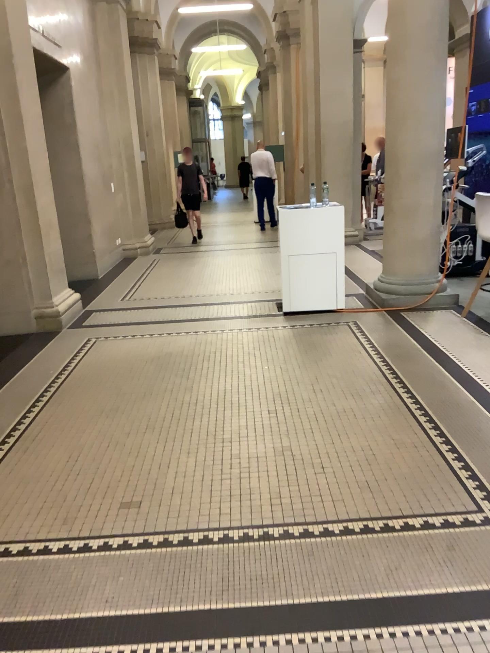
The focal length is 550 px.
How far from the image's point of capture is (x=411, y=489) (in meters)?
2.40

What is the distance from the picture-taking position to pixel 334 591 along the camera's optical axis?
1.85 meters

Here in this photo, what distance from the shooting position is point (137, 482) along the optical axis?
258 cm

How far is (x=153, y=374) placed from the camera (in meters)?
3.90

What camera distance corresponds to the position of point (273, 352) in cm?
423

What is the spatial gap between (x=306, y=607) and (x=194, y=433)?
1.35 metres

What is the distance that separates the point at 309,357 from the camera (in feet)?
13.4

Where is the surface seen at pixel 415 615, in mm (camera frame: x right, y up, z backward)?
(550, -945, -1742)

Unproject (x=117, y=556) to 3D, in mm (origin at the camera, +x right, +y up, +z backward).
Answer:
(-486, -909, -2092)

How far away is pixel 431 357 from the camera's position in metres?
3.91

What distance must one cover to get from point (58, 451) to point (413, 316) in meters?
3.27

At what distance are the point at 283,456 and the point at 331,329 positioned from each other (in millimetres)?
2117

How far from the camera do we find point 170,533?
7.23 feet

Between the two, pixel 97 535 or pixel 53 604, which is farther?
pixel 97 535

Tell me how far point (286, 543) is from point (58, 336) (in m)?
3.44

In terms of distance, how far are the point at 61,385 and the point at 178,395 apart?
0.89 m

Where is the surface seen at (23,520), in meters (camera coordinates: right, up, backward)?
(-0.95, -0.87, -2.35)

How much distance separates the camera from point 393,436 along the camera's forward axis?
285 centimetres

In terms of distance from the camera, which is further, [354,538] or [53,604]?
[354,538]

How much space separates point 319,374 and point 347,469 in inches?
47.0
